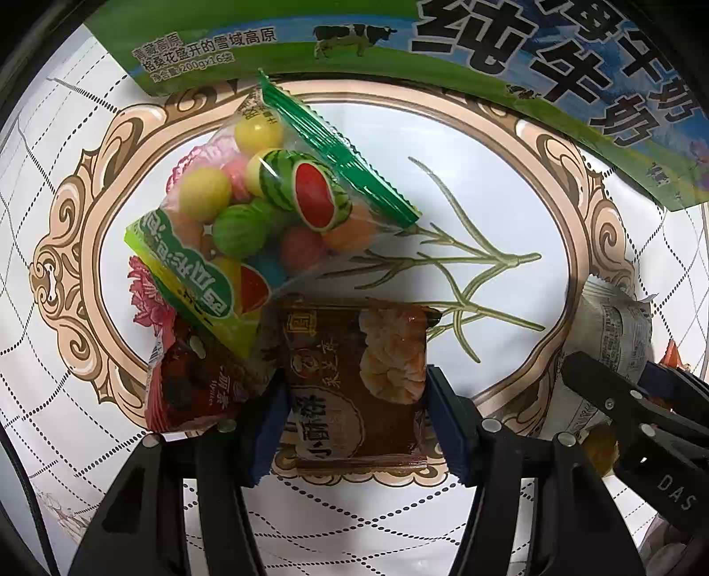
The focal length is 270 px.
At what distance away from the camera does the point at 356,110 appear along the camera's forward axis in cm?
10.3

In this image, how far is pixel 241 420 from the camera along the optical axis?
0.07 metres

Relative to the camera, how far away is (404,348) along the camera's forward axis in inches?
3.71

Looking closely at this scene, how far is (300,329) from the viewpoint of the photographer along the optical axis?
0.301 ft

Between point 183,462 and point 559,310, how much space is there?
6.72 inches

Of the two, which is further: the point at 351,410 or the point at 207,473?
the point at 351,410

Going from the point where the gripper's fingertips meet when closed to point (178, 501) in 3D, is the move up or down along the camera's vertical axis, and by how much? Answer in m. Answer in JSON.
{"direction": "down", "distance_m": 0.021}

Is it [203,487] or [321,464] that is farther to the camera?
[321,464]

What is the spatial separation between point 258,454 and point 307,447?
4.2 centimetres

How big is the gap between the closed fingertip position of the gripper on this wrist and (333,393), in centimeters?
3.6

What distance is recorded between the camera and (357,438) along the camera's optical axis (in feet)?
0.32

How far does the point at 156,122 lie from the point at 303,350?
0.14m

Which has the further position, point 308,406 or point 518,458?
point 308,406

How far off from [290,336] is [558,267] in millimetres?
131

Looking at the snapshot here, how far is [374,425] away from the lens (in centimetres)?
9.7

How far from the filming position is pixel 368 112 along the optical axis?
103mm

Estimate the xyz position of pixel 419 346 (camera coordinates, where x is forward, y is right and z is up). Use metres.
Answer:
(0.094, 0.023, -0.018)

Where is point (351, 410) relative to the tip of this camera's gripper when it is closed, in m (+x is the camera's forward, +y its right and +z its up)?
(-0.034, -0.001, -0.007)

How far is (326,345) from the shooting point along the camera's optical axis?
93mm

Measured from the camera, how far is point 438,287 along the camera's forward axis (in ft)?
0.37

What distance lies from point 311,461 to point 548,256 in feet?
0.48

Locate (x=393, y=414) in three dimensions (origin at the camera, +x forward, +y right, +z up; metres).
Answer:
(0.097, 0.015, -0.045)

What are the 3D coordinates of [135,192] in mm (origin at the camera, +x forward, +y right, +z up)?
(98, -110, 52)

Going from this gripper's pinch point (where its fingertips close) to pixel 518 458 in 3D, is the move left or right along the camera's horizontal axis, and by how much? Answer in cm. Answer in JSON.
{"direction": "right", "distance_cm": 4.2}

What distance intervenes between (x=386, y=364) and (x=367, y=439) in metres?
0.03
